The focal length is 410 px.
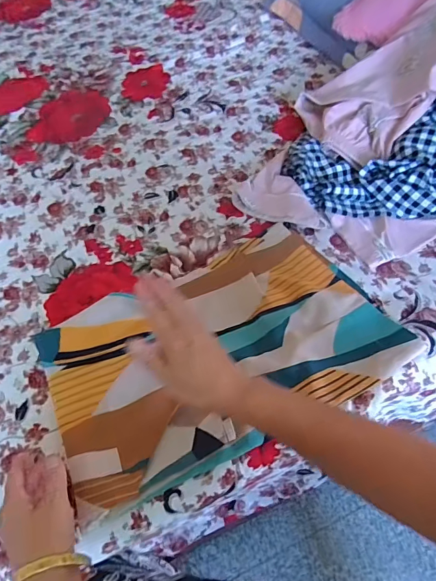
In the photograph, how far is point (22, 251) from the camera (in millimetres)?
621

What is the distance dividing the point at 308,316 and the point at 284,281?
0.060 m

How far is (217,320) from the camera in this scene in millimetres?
518

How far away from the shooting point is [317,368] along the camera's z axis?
1.531 ft

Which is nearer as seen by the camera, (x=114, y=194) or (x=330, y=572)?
(x=114, y=194)

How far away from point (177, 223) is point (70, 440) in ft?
1.117

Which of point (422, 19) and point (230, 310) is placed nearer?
point (230, 310)

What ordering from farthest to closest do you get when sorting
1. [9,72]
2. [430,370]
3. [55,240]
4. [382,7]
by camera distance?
[9,72]
[382,7]
[55,240]
[430,370]

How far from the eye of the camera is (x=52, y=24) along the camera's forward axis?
1.060 m

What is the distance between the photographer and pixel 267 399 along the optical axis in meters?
0.348

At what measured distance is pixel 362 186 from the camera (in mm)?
611

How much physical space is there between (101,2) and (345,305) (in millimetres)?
1118

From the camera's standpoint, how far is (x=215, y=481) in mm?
429

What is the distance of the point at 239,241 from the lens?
1.996 feet

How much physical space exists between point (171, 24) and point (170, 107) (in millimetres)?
360

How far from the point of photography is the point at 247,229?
616 millimetres

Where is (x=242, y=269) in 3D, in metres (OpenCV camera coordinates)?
(0.034, -0.029, 0.560)

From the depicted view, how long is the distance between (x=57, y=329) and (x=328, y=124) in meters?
0.513

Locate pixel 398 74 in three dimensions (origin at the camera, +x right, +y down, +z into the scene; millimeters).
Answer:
(285, -341, 642)

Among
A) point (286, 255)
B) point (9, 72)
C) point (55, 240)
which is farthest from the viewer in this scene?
point (9, 72)

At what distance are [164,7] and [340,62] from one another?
1.770ft

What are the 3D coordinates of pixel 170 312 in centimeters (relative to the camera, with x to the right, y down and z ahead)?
(-4.7, 2.2, 40.2)

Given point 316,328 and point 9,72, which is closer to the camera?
point 316,328
